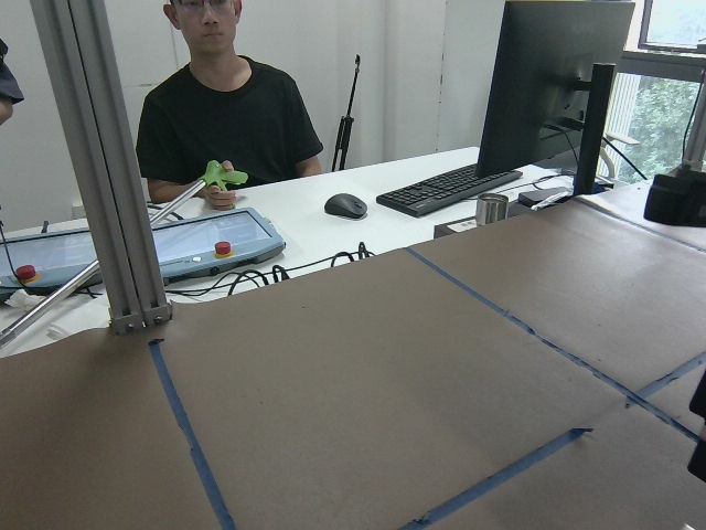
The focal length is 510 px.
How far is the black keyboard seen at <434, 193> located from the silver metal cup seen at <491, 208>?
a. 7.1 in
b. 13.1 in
b
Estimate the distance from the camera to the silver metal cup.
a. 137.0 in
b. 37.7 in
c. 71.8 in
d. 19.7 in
b
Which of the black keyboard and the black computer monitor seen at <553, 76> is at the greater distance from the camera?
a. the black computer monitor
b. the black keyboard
b
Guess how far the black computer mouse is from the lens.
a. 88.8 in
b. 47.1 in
b
